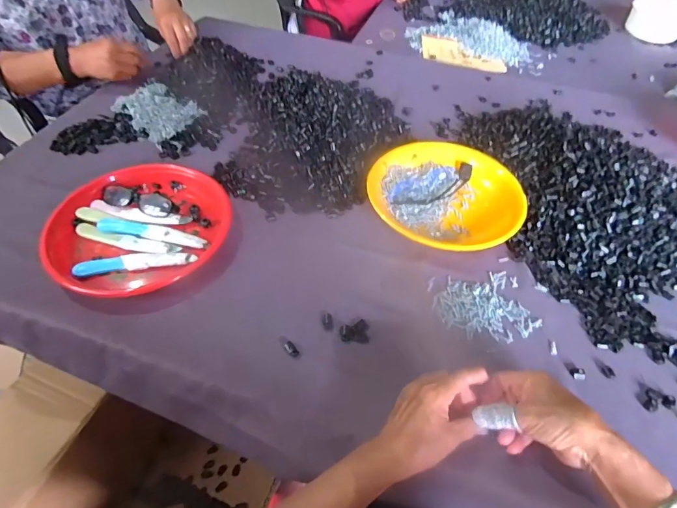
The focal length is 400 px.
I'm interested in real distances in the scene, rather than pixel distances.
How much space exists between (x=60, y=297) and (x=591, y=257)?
2.436 feet

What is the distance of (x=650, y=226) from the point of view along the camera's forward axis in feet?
1.925

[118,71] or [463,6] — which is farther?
[463,6]

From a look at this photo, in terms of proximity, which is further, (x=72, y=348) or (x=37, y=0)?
(x=37, y=0)

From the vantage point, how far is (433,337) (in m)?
0.509

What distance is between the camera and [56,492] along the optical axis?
619mm

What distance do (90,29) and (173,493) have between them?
104.3 cm

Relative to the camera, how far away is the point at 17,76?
0.834 m

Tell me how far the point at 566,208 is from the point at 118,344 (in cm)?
65.6

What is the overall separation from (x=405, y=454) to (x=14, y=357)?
83.3 centimetres

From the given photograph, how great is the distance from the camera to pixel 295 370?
483mm

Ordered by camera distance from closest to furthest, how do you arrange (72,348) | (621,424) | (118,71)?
(621,424)
(72,348)
(118,71)

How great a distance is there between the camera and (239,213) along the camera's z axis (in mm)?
639

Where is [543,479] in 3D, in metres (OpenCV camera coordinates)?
(0.221, 0.243, 0.428)

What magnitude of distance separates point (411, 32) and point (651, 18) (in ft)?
2.475

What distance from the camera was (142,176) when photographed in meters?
0.667

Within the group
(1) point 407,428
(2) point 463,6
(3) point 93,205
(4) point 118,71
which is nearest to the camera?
(1) point 407,428

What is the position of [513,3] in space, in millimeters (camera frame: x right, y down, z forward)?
(528, -756, 1199)

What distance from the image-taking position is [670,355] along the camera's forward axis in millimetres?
499

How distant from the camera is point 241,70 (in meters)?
0.909

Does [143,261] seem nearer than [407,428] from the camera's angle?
No

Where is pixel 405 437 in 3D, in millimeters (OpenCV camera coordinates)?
(64, 178, 384)

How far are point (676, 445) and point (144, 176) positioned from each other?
80.6 centimetres
